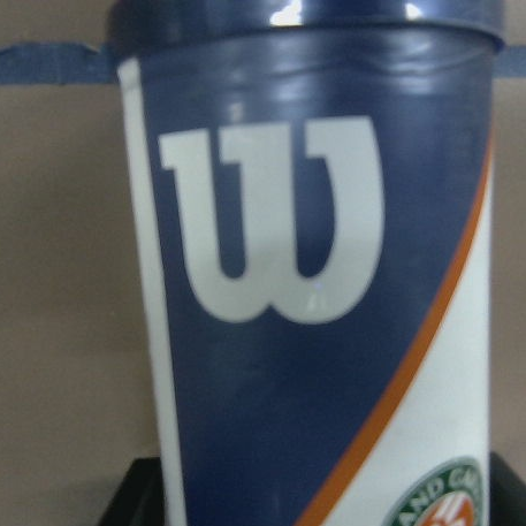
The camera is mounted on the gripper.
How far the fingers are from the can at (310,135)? 104 mm
